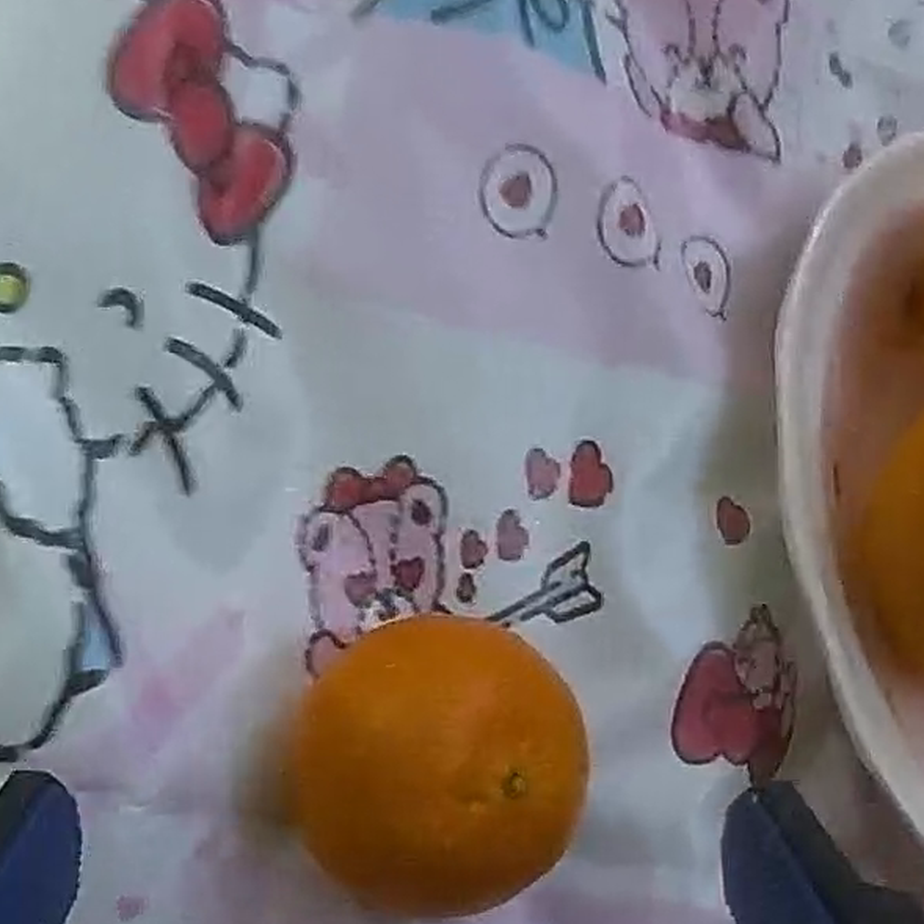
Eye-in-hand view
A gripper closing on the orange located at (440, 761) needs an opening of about 43 millimetres.
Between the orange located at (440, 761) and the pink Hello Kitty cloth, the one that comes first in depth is the orange.
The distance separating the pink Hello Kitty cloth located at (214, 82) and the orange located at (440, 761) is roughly 119 millimetres.
